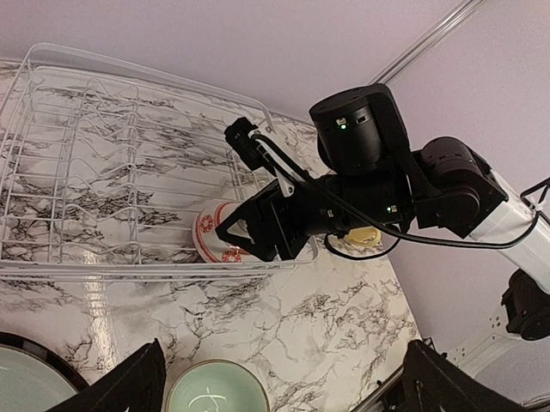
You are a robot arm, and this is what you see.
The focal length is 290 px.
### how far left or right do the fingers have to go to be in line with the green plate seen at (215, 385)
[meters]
left 0.073

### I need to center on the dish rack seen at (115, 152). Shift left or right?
left

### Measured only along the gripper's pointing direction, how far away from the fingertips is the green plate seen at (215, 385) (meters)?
0.107

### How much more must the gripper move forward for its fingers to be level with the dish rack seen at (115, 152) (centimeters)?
33.1

